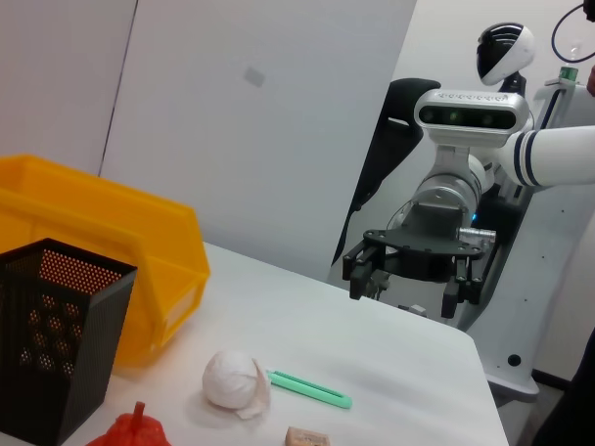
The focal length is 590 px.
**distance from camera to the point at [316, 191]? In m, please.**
0.948 m

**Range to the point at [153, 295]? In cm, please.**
46.8 cm

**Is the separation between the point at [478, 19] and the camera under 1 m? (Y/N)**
N

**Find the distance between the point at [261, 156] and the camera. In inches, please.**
37.2 in

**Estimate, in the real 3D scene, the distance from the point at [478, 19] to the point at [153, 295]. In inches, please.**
96.8 in

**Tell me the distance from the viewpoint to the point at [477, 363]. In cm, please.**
76.2 cm

